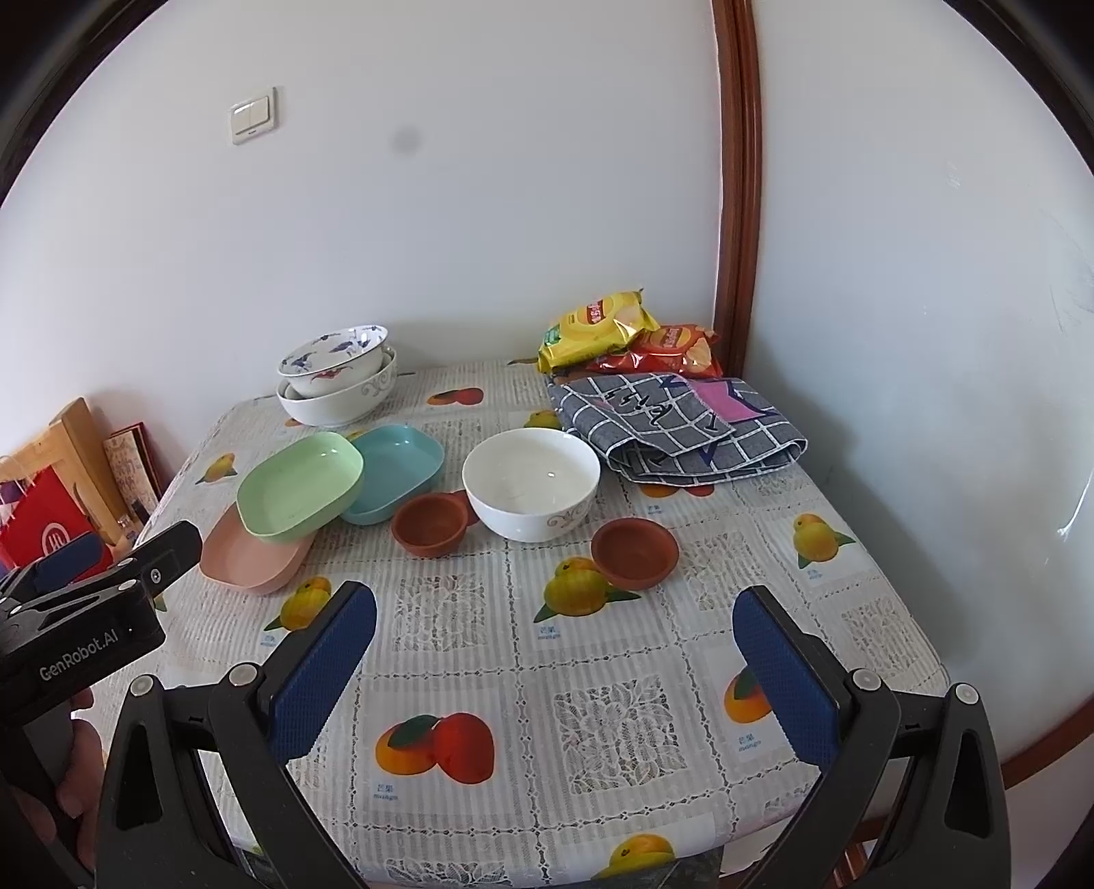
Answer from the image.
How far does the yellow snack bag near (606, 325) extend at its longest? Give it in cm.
about 17 cm
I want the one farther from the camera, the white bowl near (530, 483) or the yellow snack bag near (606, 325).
the yellow snack bag
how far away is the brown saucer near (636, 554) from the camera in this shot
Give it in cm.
about 35 cm
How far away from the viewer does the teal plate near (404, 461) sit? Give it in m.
about 0.47 m
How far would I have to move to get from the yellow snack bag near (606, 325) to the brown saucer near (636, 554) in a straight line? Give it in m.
about 0.35 m
